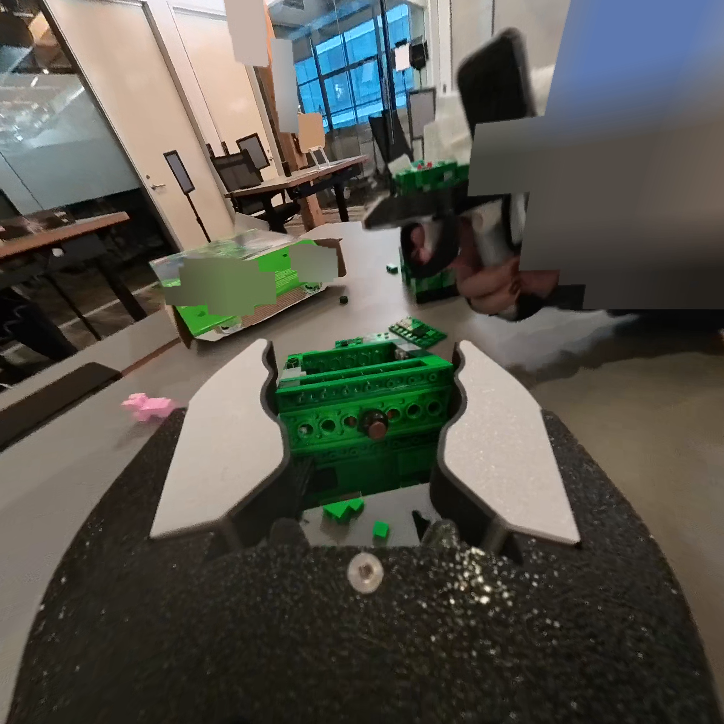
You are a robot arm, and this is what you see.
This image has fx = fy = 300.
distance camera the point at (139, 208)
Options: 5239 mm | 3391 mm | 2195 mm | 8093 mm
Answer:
3391 mm
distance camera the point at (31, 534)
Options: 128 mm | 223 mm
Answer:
223 mm
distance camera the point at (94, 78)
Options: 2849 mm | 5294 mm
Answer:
2849 mm
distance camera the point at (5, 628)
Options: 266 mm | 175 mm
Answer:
175 mm
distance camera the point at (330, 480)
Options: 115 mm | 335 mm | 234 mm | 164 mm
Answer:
115 mm
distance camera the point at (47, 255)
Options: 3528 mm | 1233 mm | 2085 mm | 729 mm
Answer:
1233 mm
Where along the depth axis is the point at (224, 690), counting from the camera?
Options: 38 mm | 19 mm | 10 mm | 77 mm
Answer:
38 mm
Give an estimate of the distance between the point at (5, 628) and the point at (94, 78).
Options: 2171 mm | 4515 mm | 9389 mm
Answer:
4515 mm
